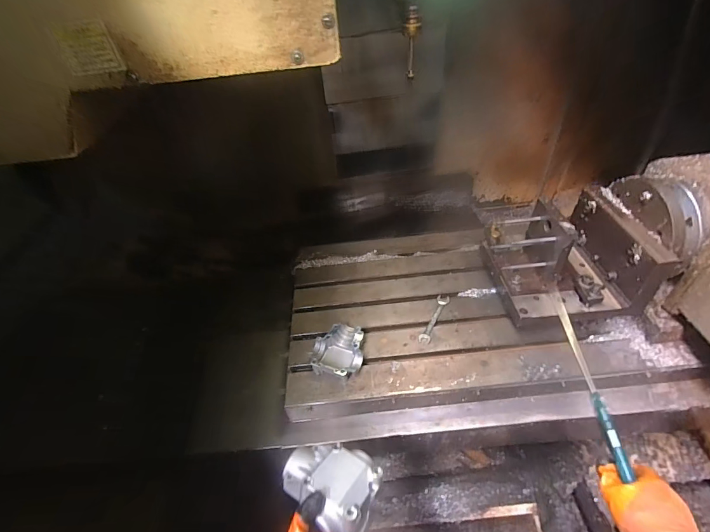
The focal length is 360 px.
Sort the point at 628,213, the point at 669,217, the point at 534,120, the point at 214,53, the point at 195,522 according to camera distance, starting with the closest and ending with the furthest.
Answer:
the point at 214,53 < the point at 669,217 < the point at 628,213 < the point at 195,522 < the point at 534,120

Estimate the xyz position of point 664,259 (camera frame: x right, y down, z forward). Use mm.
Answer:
(660, -14, 764)

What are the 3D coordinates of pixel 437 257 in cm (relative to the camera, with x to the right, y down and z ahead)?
(28.0, -2.9, 122.1)

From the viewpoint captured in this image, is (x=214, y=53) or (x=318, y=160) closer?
(x=214, y=53)

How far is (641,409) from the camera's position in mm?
893

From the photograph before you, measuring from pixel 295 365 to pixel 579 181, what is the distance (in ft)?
6.633

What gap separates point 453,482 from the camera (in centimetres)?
119.8

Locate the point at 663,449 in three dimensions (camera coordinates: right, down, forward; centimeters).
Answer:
(110.2, 65.4, 127.9)

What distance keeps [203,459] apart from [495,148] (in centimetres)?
196.1

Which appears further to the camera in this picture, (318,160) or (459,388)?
(318,160)

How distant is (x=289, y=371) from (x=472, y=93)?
154.9cm

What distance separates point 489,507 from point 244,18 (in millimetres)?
1396

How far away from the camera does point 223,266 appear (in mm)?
2145

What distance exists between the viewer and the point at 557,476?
114.9 cm

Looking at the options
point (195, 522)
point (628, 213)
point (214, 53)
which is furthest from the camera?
point (195, 522)

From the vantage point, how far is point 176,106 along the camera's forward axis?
1.741 m

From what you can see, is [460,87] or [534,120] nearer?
[460,87]

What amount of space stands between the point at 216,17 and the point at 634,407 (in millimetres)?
1199

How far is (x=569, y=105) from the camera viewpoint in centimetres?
180.9

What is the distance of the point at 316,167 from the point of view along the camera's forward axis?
2100 millimetres

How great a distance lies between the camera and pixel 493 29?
1.519 m

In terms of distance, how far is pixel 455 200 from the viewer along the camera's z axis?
84.69 inches

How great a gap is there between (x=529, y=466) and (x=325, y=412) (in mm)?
789
